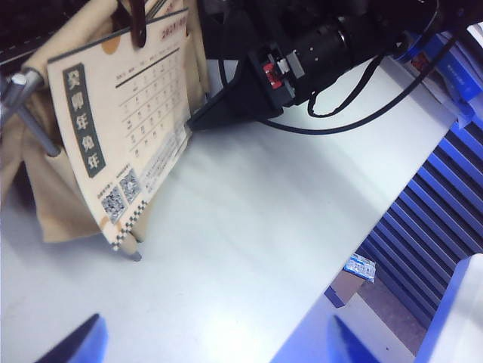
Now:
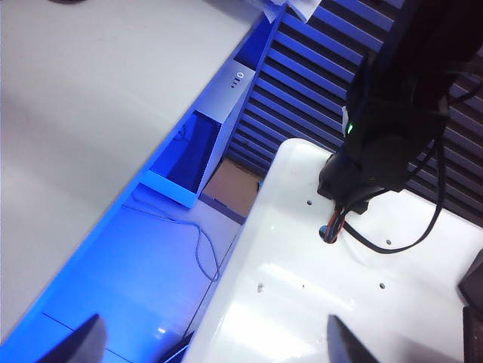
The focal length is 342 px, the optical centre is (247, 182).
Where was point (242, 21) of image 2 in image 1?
[442, 124]
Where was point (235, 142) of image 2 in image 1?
hidden
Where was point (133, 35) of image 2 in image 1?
[357, 113]
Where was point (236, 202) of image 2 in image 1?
hidden
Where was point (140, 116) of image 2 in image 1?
[360, 193]
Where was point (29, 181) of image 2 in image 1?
[278, 230]
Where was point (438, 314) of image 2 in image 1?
out of view
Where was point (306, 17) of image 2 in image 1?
out of view
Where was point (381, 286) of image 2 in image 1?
out of view
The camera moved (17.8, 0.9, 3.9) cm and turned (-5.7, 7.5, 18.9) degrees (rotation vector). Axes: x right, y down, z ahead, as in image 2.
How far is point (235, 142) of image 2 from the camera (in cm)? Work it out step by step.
Same point in image 1: hidden, so can't triangulate
Depth by eye ≈ 116.9 cm
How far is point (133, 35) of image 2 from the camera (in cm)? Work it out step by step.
Same point in image 1: (357, 113)
Lens distortion: small
Without the rotation = (357, 113) rotated by (5.7, -7.5, -18.9) degrees = (279, 55)
Disparity in x = 279 - 133 = 146 px
Pixels from centre = 279 - 247 = 32 px
Depth = (focal length × move right - pixels from centre × move ahead) / disparity = (342 × 17.8 - 32 × 3.9) / 146 = (6087.6 - 124.8) / 146 = 5962.8 / 146 = 40.8 cm
